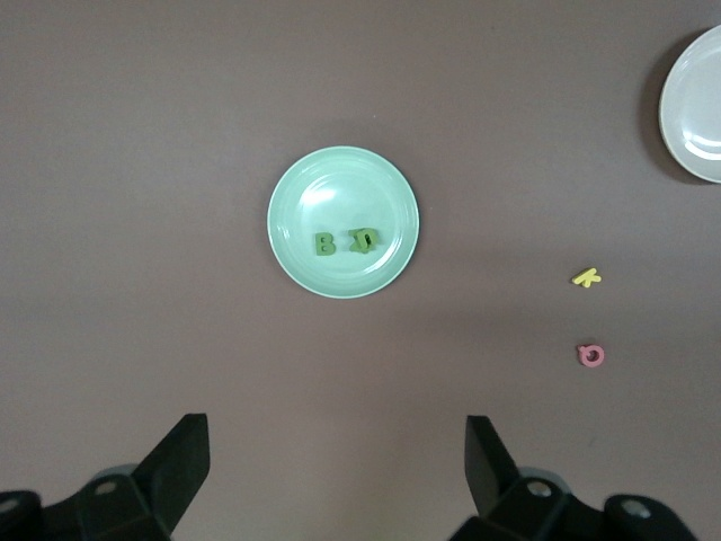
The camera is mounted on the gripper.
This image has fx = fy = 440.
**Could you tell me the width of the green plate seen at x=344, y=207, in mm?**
199

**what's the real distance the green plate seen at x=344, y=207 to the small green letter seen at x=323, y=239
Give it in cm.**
5

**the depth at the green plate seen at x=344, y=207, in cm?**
59

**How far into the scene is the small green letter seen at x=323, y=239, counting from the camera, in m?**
0.60

